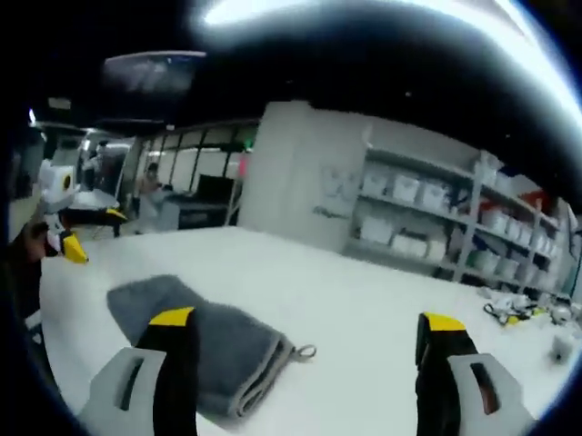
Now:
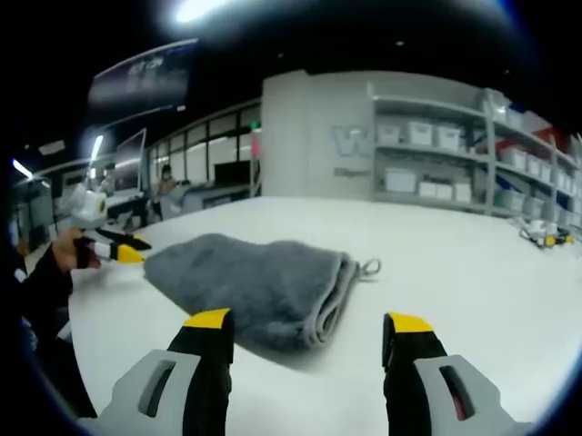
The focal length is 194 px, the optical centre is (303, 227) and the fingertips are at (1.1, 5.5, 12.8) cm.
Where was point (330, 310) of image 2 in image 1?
[252, 395]
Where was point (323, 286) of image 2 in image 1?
[254, 367]
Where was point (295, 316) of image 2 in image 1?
[224, 391]
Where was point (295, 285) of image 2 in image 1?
[230, 359]
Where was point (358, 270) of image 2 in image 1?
[293, 352]
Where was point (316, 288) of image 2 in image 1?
[248, 368]
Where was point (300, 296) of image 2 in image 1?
[233, 372]
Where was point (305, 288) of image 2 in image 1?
[238, 364]
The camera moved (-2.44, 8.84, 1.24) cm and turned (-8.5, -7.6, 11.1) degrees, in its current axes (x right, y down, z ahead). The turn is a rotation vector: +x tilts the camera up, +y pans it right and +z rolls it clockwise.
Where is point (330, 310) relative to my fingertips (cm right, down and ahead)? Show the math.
Same point in image 1: (252, 395)
Lens distortion: too large to triangulate
Estimated depth ≈ 17.2 cm
Right of the camera ≈ 2.6 cm
Down from the camera ≈ 8.0 cm
Offset = (right, down, depth) - fingertips = (2.6, 8.0, 17.2) - (1.1, 5.5, 12.8) = (1.5, 2.5, 4.4) cm
Between the fingers? no
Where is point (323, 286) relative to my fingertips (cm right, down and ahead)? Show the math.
Same point in image 1: (254, 367)
Lens distortion: too large to triangulate
Estimated depth ≈ 21.6 cm
Right of the camera ≈ 2.3 cm
Down from the camera ≈ 6.9 cm
Offset = (right, down, depth) - fingertips = (2.3, 6.9, 21.6) - (1.1, 5.5, 12.8) = (1.2, 1.4, 8.8) cm
Between the fingers? no
